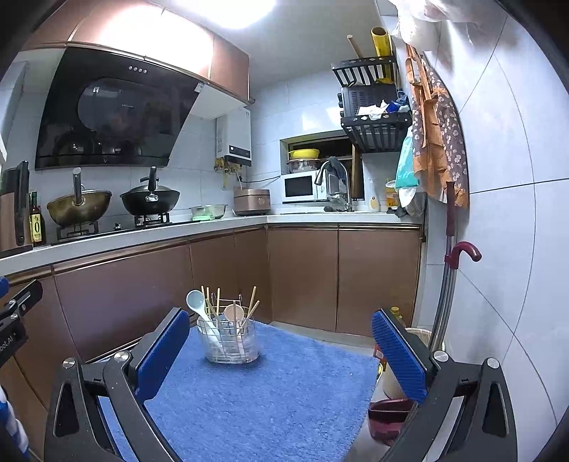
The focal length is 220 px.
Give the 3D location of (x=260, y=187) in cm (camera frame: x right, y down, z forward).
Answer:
(-19.1, -54.7, 192.5)

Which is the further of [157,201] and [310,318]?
[310,318]

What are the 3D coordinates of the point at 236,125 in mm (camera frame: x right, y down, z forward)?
(-372, -1016, 1600)

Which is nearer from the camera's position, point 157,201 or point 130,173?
point 157,201

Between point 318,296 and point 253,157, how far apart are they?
1389 mm

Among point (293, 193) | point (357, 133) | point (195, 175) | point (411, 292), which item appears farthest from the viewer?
point (293, 193)

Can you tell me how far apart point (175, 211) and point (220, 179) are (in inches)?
20.42

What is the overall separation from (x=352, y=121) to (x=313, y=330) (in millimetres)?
1237

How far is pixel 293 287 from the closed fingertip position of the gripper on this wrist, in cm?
121.2

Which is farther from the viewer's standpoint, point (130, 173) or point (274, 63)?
point (274, 63)

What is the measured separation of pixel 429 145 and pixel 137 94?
4.204 ft

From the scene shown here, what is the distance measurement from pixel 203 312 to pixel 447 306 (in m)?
0.58

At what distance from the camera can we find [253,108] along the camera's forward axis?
1836 mm

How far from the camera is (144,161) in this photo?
41.03 inches

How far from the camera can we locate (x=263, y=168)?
1882mm

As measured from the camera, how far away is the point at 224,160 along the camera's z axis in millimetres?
1631

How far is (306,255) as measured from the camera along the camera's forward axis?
4.070 feet

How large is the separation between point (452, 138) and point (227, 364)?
977 millimetres

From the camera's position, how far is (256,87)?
178.7 cm

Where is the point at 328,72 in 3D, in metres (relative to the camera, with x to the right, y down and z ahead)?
(0.413, -1.548, 1.439)

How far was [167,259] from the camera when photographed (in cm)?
73.4

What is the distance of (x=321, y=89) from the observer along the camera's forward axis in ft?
4.96

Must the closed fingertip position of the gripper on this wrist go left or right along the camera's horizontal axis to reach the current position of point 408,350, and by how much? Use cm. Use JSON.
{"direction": "right", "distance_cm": 5.3}

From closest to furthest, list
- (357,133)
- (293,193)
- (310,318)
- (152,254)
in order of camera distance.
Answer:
(152,254)
(357,133)
(310,318)
(293,193)

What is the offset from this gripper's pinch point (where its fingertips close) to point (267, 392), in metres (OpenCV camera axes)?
(-0.030, 0.270, 0.258)

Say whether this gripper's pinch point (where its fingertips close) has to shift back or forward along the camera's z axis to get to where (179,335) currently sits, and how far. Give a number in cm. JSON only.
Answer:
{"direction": "back", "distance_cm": 3.0}

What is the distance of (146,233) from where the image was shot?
642 mm
